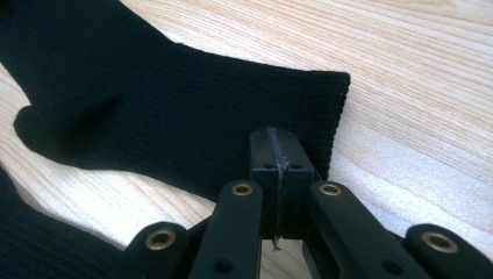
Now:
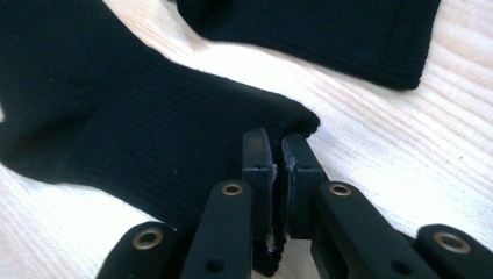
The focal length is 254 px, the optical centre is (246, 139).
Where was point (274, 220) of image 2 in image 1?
on the gripper
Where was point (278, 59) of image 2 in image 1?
[150, 188]
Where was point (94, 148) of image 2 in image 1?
moved
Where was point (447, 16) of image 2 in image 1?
[351, 115]
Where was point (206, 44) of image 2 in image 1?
[74, 170]
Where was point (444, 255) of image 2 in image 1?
on the gripper
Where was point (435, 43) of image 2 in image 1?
[336, 153]
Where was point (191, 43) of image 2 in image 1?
[58, 170]
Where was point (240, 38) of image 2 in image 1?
[110, 162]
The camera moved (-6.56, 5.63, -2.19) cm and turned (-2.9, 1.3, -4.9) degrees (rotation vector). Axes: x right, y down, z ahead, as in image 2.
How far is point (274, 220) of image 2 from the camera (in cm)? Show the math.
Same point in image 1: it moves with the camera, so can't triangulate
Estimated depth ≈ 8.5 cm
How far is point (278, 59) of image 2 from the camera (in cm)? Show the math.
Same point in image 1: (150, 188)
Lens distortion: small
With the camera's turn undone = (150, 188) rotated by (2.9, -1.3, 4.9) degrees = (141, 167)
Disparity in x = 141 - 278 = -137 px
Pixels from centre = 141 - 246 = -105 px
Depth = (focal length * move right - pixels from centre * move ahead) / disparity = (254 * (-6.56) - (-105) * (-2.19)) / (-137) = (-1666.24 - 229.95) / (-137) = -1896.19 / (-137) = 13.8 cm
